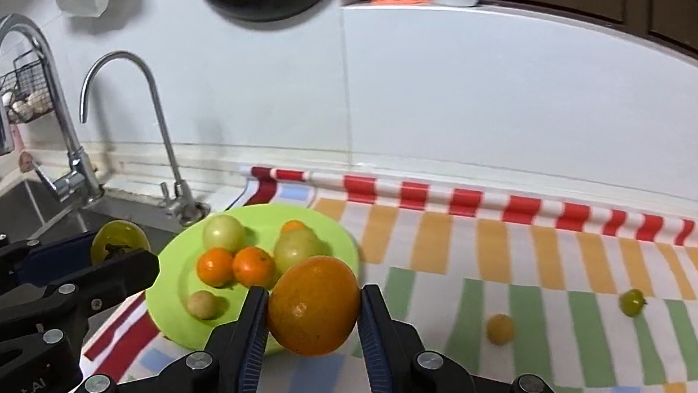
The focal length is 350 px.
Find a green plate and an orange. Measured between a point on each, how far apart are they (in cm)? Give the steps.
Green plate: pixel (262, 221), depth ~ 41.9 cm
Orange: pixel (312, 305), depth ~ 10.2 cm
Offset across the image ~ 6.2 cm
Depth offset = 41.9 - 10.2 = 31.7 cm
Total distance = sqrt(offset across the image**2 + depth offset**2) = sqrt(6.2**2 + 31.7**2) = 32.3 cm
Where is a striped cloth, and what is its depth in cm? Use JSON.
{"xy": [435, 260], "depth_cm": 35.2}
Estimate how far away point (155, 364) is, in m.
0.26
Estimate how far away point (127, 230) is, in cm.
14.6
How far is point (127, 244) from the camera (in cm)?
14.4
